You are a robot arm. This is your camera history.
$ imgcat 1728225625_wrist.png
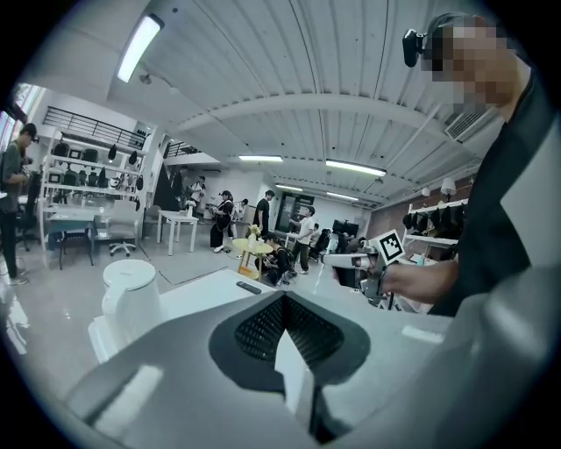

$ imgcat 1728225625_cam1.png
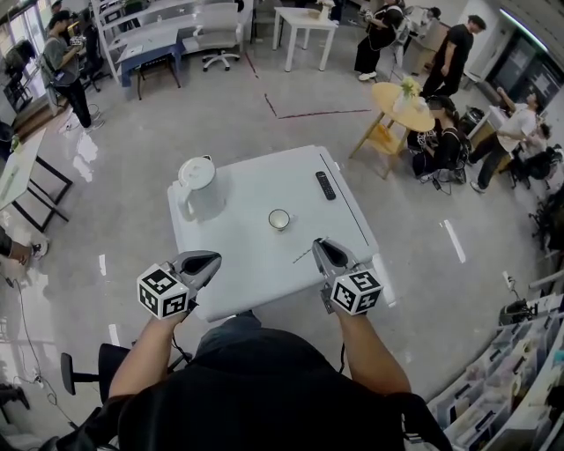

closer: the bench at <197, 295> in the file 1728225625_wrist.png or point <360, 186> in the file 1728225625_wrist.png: the bench at <197, 295> in the file 1728225625_wrist.png
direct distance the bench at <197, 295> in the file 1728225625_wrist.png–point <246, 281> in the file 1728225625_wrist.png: 1.0 feet
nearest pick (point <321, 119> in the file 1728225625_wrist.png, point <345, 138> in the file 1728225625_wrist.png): point <321, 119> in the file 1728225625_wrist.png
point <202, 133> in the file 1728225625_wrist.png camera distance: 9.0 feet
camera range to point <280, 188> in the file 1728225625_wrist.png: 16.6 feet
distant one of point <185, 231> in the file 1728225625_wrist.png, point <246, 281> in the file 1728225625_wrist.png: point <185, 231> in the file 1728225625_wrist.png
